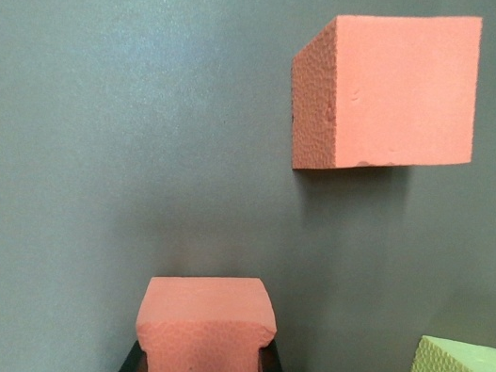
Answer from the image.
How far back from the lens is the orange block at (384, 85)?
about 14.4 cm
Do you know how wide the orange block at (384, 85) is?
about 5.7 cm
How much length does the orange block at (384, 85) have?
about 8.1 cm
